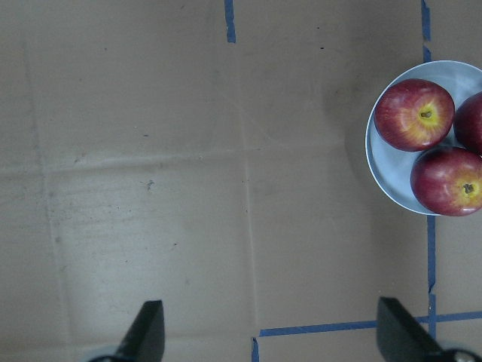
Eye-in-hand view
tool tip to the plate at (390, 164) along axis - 27 centimetres
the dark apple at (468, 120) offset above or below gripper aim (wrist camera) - up: 10 centimetres
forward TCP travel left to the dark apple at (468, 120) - 23 centimetres
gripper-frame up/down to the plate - up: 5 centimetres
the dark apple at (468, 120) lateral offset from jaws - right: 23 centimetres
